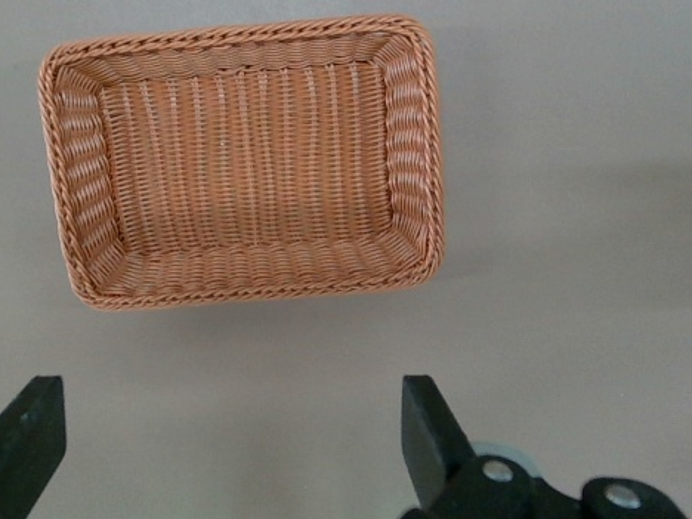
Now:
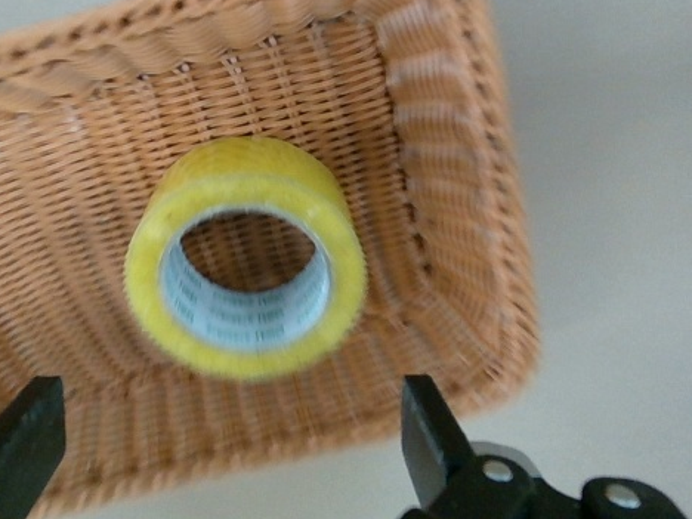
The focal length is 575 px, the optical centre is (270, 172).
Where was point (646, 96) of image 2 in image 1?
[520, 139]
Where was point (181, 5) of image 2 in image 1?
[301, 30]
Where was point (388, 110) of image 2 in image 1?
[382, 115]
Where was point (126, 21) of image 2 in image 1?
[275, 32]
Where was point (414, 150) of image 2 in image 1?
[393, 137]
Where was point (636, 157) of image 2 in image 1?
[514, 173]
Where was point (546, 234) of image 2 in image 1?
[461, 210]
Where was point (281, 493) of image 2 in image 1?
[273, 364]
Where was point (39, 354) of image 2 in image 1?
[155, 221]
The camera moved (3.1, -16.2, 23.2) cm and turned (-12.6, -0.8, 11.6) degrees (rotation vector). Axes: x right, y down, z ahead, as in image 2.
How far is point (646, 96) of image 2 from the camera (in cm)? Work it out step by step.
Same point in image 1: (520, 139)
Lens distortion: small
Corrected for the turn = (520, 139) rotated by (12.6, 0.8, -11.6) degrees = (516, -46)
Disparity in y = -46 - 96 = -142 px
Pixels from centre = -46 - 172 = -218 px
Depth = (focal length * move down - pixels from centre * move ahead) / disparity = (575 * (-16.2) - (-218) * 23.2) / (-142) = (-9315 - (-5057.6)) / (-142) = -4257.4 / (-142) = 30.0 cm
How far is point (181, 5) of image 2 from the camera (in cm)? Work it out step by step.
Same point in image 1: (301, 30)
Lens distortion: small
Corrected for the turn = (301, 30) rotated by (12.6, 0.8, -11.6) degrees = (267, -118)
Disparity in y = -118 - 5 = -123 px
Pixels from centre = -118 - 172 = -290 px
Depth = (focal length * move down - pixels from centre * move ahead) / disparity = (575 * (-16.2) - (-290) * 23.2) / (-123) = (-9315 - (-6728)) / (-123) = -2587 / (-123) = 21.0 cm
